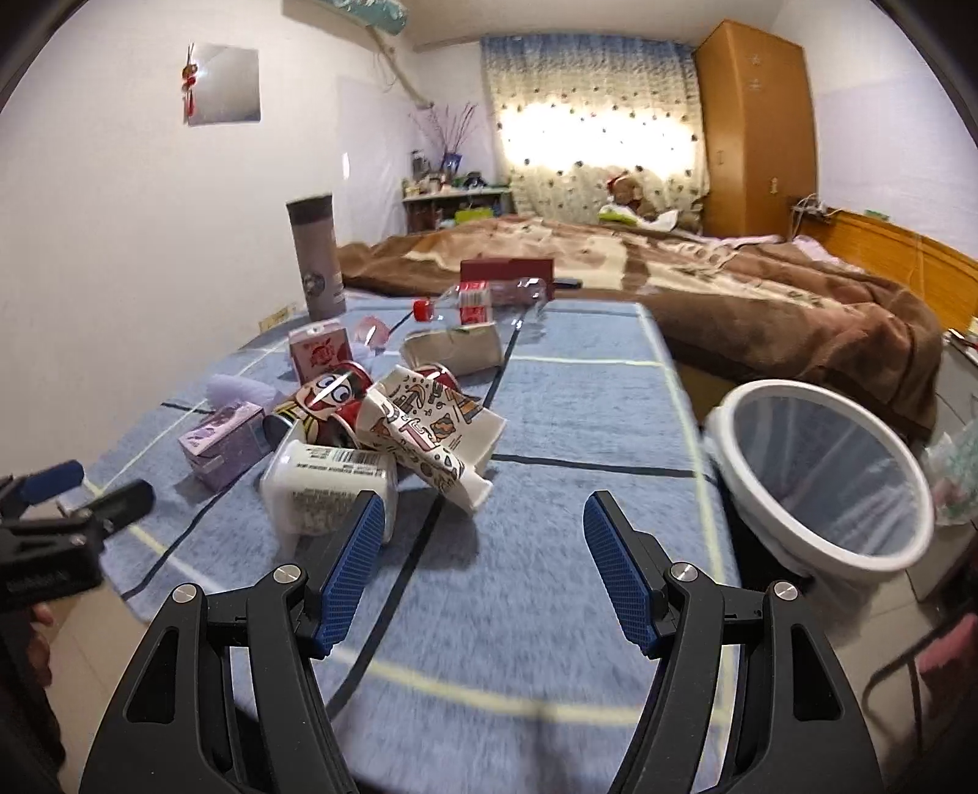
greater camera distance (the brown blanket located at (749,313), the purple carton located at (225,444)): brown blanket
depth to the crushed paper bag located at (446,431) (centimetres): 21.9
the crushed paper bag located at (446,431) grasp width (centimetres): 7.8
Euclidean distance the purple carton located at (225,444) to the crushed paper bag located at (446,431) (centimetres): 16.6
